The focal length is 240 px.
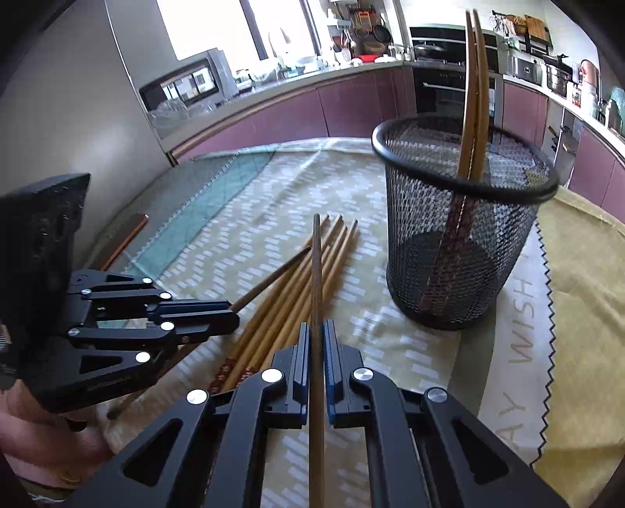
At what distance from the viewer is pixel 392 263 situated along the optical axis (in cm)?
13.7

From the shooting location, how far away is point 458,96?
1.38 m

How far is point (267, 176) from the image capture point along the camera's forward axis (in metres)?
0.30

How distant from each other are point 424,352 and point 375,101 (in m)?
1.75

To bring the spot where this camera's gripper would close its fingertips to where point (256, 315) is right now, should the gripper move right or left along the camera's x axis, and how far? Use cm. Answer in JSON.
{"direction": "left", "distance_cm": 4.1}

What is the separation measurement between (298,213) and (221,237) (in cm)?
8.5

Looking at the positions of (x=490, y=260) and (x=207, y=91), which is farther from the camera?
(x=207, y=91)

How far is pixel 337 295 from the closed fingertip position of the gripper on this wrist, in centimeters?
4.0

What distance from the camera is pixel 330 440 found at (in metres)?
0.10

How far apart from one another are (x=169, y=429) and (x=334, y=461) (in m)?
0.09

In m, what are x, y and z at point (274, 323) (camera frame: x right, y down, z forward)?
(-0.026, 0.035, 0.153)

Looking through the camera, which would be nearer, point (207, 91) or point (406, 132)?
point (406, 132)

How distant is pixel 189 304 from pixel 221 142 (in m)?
0.68

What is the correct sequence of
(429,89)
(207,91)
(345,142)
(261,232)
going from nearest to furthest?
(261,232) → (345,142) → (207,91) → (429,89)

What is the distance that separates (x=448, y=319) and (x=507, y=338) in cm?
4.6

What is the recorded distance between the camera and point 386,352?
0.419 ft

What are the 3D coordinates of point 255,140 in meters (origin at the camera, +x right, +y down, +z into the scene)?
(-0.207, -0.457, 0.737)

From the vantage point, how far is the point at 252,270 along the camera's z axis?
0.20 meters

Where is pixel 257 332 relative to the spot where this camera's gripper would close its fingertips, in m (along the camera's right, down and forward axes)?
(-0.039, 0.004, 0.023)

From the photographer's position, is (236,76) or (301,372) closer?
(301,372)

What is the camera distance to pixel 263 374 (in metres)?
0.08

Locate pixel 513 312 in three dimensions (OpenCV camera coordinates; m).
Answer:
(0.131, 0.028, 0.115)

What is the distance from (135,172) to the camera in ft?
1.30

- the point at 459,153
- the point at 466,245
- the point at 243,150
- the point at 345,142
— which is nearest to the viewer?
the point at 466,245

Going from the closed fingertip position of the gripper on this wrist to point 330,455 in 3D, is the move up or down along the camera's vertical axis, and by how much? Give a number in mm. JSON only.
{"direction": "down", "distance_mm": 59}

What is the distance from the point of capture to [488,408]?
0.09 metres

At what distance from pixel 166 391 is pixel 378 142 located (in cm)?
20.5
